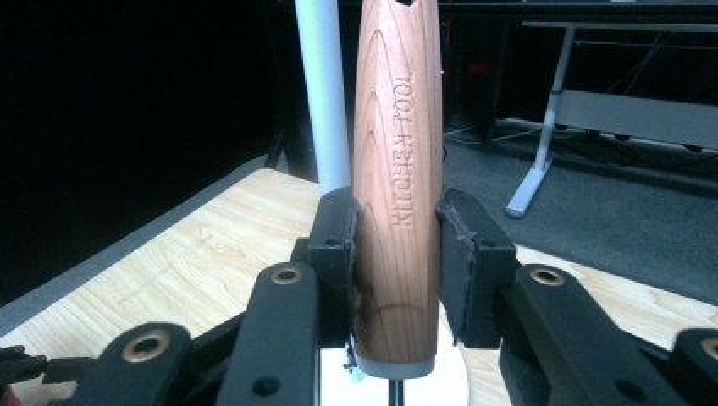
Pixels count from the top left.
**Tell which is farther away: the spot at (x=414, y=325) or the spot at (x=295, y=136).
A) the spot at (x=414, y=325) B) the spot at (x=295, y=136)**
B

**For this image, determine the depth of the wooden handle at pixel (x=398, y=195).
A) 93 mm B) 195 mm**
A

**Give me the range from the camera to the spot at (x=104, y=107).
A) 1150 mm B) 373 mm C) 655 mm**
A

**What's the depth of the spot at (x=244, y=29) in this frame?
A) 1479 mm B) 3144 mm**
A

